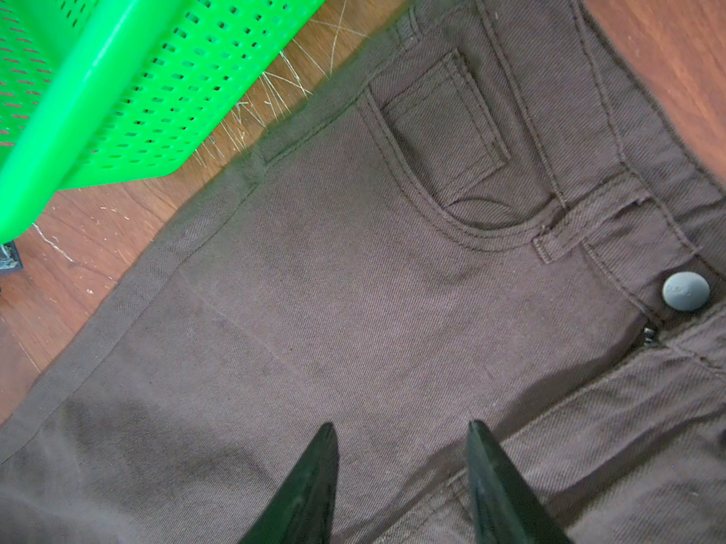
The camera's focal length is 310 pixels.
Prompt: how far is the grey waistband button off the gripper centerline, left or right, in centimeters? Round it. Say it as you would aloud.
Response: right twelve centimetres

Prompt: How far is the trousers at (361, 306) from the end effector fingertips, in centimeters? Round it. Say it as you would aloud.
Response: ten centimetres

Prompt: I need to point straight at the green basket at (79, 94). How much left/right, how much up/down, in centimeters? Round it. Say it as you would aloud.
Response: left ten centimetres / up nine centimetres

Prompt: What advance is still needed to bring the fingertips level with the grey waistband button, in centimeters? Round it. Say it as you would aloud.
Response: five centimetres

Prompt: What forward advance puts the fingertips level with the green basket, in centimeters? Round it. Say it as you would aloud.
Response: five centimetres

